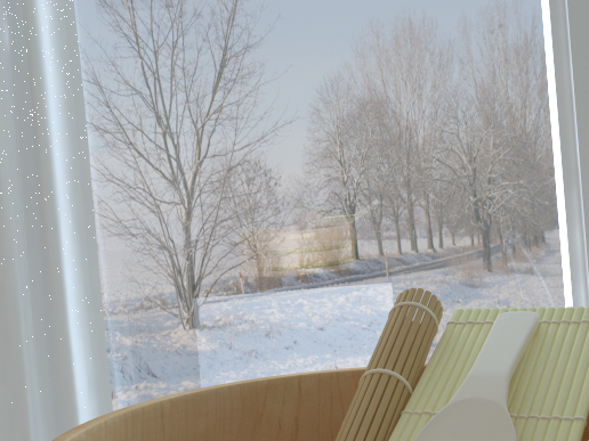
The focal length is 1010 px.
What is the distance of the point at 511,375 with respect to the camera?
66cm

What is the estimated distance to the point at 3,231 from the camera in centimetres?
172

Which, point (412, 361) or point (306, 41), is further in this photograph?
point (306, 41)

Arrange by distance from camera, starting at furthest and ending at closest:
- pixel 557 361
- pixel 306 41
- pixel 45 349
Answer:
pixel 306 41 → pixel 45 349 → pixel 557 361

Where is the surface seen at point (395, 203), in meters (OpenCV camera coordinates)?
(0.19, -0.03, 1.93)

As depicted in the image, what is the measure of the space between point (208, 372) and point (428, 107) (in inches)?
25.8

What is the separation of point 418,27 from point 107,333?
0.83 m

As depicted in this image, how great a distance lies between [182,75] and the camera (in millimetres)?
1916

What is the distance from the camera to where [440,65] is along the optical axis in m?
1.92

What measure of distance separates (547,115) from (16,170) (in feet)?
3.24

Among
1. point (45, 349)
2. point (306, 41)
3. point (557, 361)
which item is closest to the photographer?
point (557, 361)

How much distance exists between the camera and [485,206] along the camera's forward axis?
76.1 inches

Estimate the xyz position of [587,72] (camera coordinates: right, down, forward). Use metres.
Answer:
(0.54, -0.27, 1.89)

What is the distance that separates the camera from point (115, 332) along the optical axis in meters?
1.93

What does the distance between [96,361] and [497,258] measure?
773mm

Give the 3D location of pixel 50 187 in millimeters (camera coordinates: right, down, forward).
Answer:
(-426, -58, 1744)

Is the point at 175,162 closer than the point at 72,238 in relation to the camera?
No

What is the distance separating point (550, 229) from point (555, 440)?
1.38 m

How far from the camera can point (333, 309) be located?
6.35ft

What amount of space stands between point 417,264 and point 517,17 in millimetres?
503

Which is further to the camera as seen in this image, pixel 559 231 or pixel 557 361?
pixel 559 231

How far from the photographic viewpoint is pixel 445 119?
1927 millimetres

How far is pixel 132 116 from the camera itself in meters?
1.92
